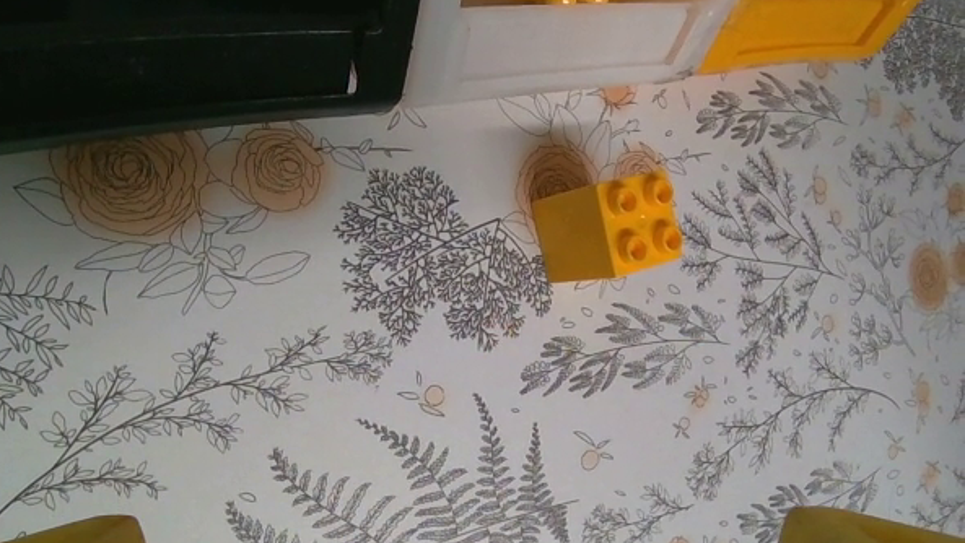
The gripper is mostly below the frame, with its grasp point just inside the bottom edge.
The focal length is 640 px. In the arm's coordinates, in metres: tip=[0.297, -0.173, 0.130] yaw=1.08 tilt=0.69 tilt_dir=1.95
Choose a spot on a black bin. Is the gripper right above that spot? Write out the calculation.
Black bin: at (168, 72)
Spot straight below the gripper: (285, 439)
Gap right in the picture ≈ -0.036 m
Gap up in the picture ≈ 0.089 m
Picture right, in the arm's axes = (cos(yaw), sin(yaw)) = (cos(1.08), sin(1.08)) = (0.471, 0.882)
Picture up, in the arm's axes = (-sin(yaw), cos(yaw)) = (-0.882, 0.471)
Move = gap right * picture right + gap up * picture up = -0.036 * (0.471, 0.882) + 0.089 * (-0.882, 0.471) = (-0.095, 0.010) m
New position = tip + move = (0.297, -0.173) + (-0.095, 0.010) = (0.202, -0.163) m
Length of the move = sqrt((-0.095)^2 + 0.010^2) = 0.096 m
Lined up (within 0.02 m)? 0.096 >= 0.02, so no
